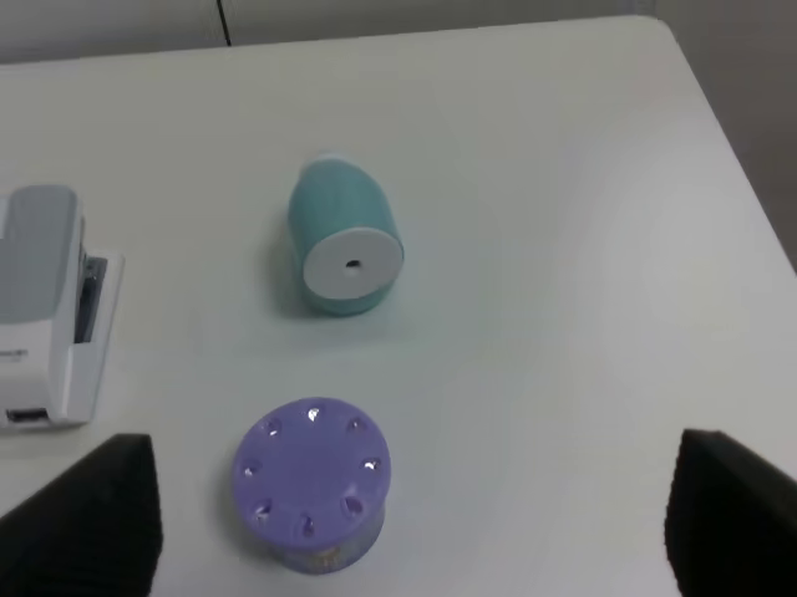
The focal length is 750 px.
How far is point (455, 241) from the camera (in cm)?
51.9
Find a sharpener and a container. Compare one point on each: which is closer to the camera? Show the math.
Sharpener: pixel (344, 250), depth: about 41.8 cm
Container: pixel (313, 484), depth: about 35.2 cm
Depths: 35.2 < 41.8
Closer to the camera: container
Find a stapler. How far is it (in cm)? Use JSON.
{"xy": [45, 305], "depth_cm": 40.8}
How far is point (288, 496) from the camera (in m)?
0.349
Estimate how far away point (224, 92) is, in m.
0.641
